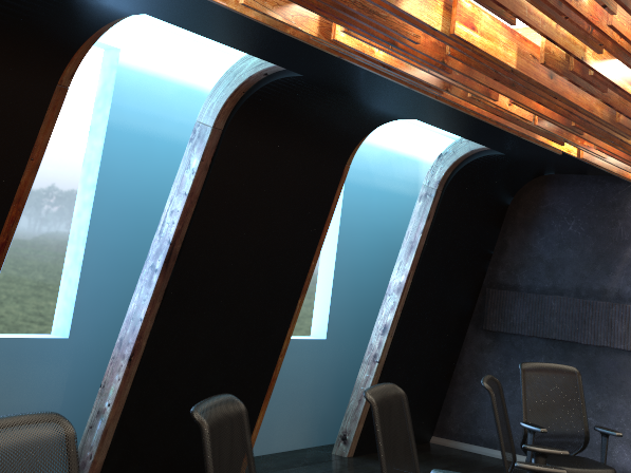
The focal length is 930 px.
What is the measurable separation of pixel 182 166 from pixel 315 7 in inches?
113

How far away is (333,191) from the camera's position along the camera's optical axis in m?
7.92

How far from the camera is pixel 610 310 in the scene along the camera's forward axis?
979 cm

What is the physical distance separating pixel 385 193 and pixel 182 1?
20.3ft

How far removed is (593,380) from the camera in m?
9.87

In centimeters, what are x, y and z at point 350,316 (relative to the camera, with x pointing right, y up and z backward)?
(38, -84, -1033)

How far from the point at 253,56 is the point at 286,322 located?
2531 mm

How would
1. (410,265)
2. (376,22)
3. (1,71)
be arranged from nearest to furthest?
1. (376,22)
2. (1,71)
3. (410,265)

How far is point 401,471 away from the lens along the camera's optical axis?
4847mm

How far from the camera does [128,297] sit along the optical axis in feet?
25.4

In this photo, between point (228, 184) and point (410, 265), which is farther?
point (410, 265)

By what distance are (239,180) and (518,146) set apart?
110 inches

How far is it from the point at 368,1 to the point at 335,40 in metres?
0.76

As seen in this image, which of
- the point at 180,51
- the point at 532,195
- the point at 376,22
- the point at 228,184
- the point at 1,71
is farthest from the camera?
the point at 532,195

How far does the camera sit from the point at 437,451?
10453 millimetres

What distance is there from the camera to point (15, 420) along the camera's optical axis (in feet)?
10.1

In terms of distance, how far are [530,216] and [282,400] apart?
11.0ft

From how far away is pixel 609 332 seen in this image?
32.1 ft

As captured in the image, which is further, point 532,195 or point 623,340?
point 532,195

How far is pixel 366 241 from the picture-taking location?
1047cm

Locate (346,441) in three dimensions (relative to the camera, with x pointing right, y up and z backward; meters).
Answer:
(0.32, -1.97, -9.63)

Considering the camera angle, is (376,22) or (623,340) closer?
(376,22)

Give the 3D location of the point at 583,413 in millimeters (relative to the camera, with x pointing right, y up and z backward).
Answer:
(2108, -1368, -7533)
